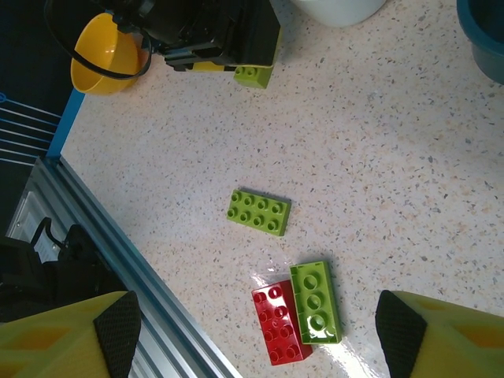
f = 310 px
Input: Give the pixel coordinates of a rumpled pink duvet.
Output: The camera can't see the rumpled pink duvet from here.
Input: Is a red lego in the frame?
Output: Yes.
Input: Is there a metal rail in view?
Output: Yes.
